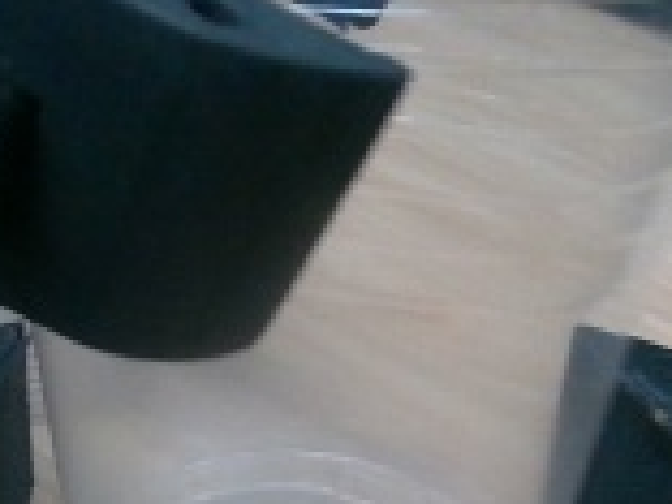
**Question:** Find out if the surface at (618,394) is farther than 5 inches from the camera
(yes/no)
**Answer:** No

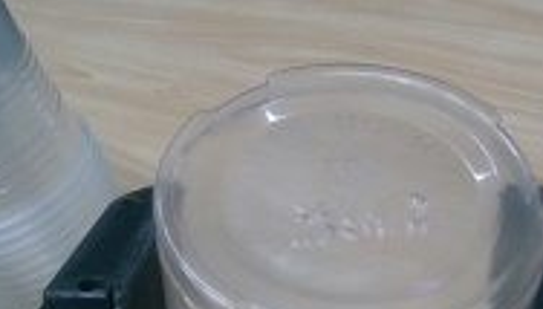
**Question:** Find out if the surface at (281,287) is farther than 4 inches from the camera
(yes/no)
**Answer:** No

